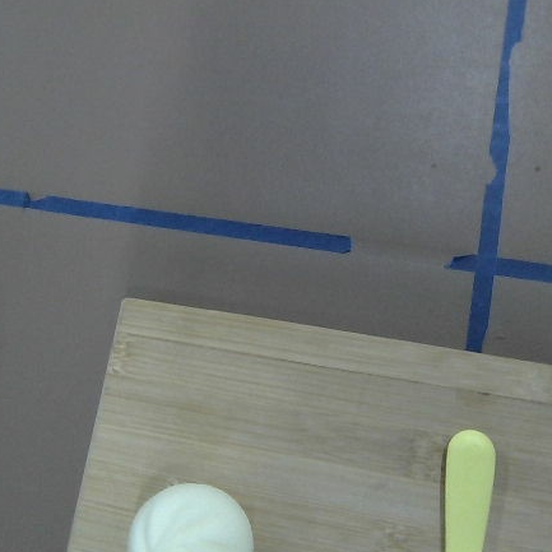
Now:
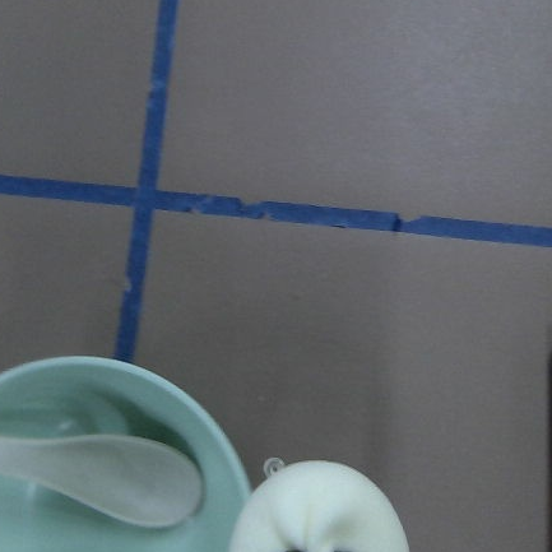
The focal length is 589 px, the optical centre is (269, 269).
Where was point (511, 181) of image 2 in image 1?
[120, 170]
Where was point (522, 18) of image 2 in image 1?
[155, 36]
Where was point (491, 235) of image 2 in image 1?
[95, 213]
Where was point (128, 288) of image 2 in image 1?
out of view
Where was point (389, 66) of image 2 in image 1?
[44, 74]
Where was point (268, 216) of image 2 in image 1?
out of view
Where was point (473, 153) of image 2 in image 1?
[94, 146]
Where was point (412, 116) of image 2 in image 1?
[53, 115]
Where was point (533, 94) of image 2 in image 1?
[151, 100]
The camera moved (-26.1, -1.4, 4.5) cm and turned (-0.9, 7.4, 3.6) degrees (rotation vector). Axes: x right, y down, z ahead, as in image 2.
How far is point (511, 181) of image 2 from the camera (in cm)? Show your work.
Same point in image 1: (120, 170)
Lens distortion: small
With the camera's turn undone = (120, 170) rotated by (0.9, -7.4, -3.6) degrees = (29, 168)
Shift in x = 29 - 511 = -482 px
Pixels from centre = 29 - 269 = -240 px
Depth = (focal length × move right - pixels from centre × move ahead) / shift = (589 × (-26.1) - (-240) × 4.5) / (-482) = (-15372.9 - (-1080)) / (-482) = -14292.9 / (-482) = 29.7 cm
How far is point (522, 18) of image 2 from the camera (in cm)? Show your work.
Same point in image 1: (155, 36)
Lens distortion: small
With the camera's turn undone = (155, 36) rotated by (0.9, -7.4, -3.6) degrees = (57, 27)
Shift in x = 57 - 522 = -465 px
Pixels from centre = 57 - 269 = -212 px
Depth = (focal length × move right - pixels from centre × move ahead) / shift = (589 × (-26.1) - (-212) × 4.5) / (-465) = (-15372.9 - (-954)) / (-465) = -14418.9 / (-465) = 31.0 cm
